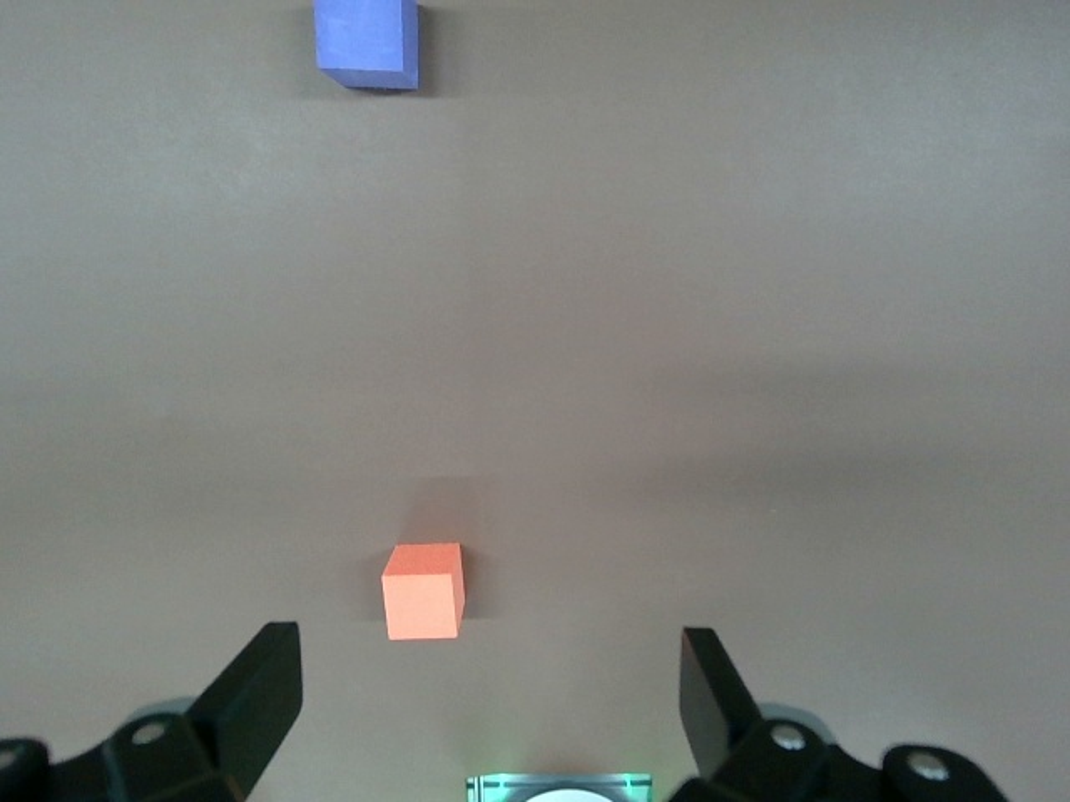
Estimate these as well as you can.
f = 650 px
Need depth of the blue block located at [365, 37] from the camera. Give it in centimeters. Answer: 44.1 centimetres
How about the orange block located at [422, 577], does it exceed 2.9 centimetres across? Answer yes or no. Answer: yes
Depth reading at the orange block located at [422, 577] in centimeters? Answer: 55.3 centimetres
